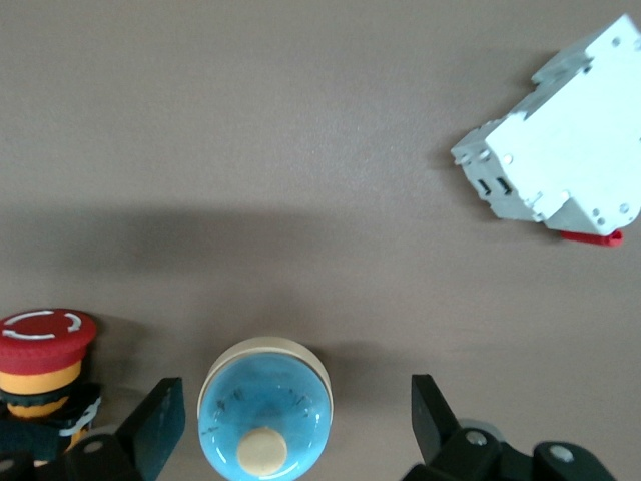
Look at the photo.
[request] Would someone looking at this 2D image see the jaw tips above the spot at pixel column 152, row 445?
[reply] yes
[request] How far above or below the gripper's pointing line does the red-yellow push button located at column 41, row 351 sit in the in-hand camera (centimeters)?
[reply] up: 2.0
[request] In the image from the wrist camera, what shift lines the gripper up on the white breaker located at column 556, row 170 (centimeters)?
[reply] right: 10.4, up: 8.9
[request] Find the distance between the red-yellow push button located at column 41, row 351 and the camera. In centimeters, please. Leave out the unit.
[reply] 14.8
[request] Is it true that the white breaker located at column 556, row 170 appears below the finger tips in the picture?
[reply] no
